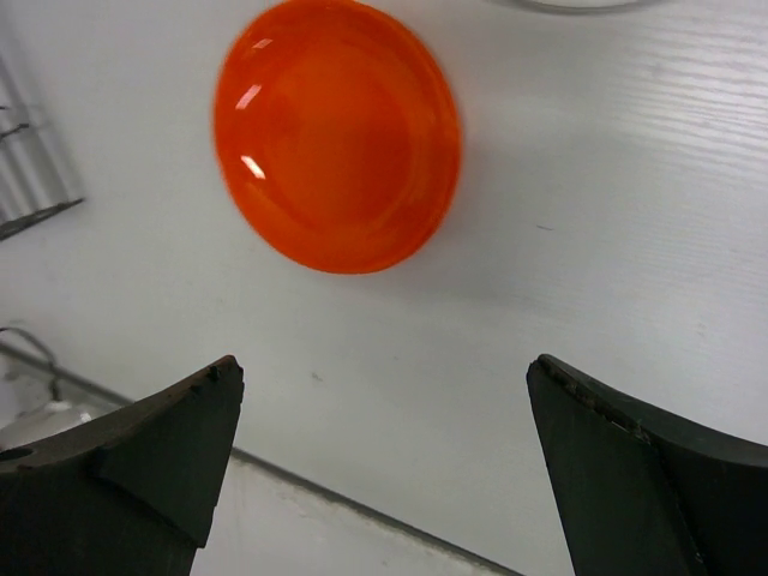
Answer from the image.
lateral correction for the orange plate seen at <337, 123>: Left.
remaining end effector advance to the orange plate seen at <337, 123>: 17.4 centimeters.
